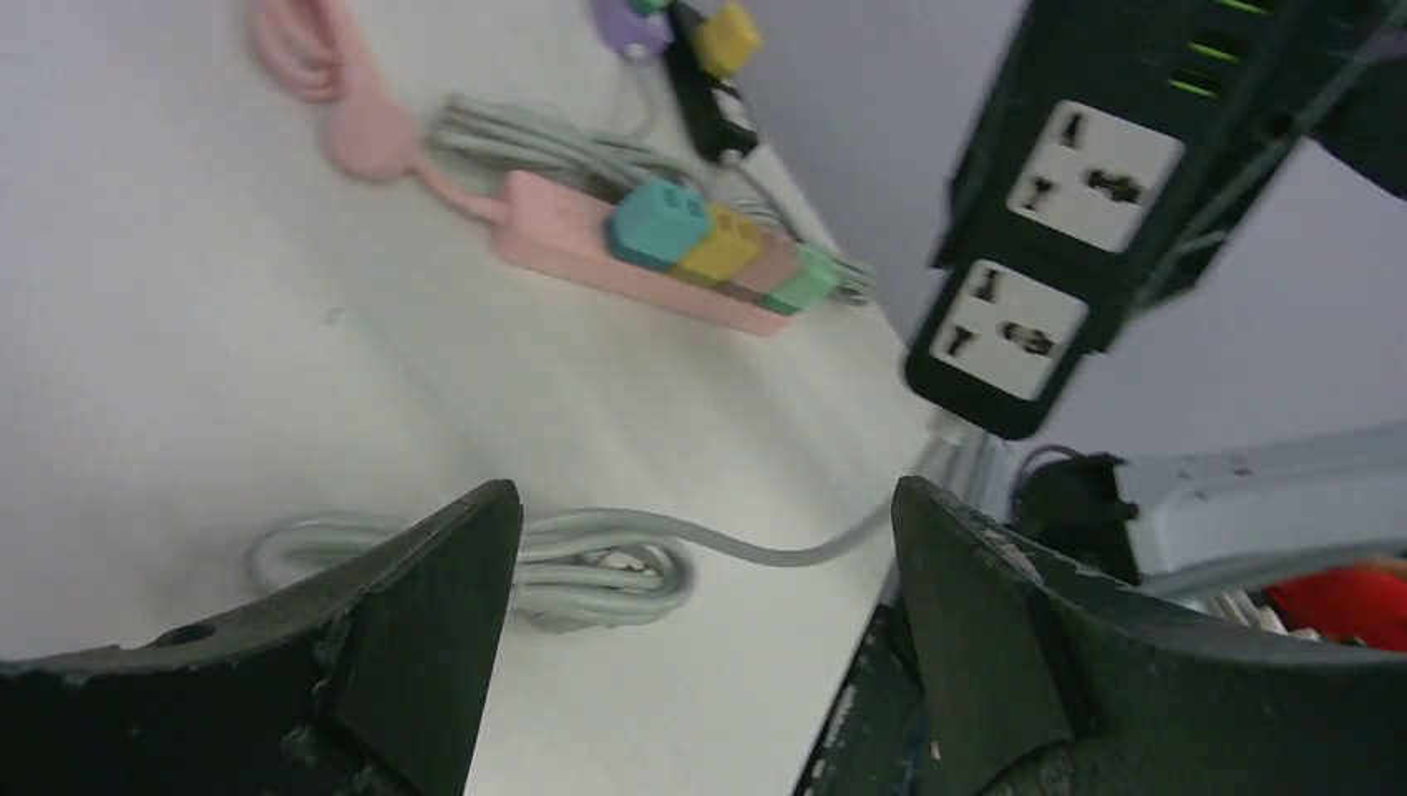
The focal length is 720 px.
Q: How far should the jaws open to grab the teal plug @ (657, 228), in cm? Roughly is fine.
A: Approximately 6 centimeters
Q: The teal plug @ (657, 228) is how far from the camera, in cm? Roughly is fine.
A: Approximately 38 centimeters
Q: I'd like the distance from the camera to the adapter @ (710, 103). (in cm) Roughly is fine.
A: Approximately 57 centimeters
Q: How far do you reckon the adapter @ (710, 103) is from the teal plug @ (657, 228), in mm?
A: Approximately 242 millimeters
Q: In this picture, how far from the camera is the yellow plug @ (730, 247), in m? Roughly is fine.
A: Approximately 0.42 meters
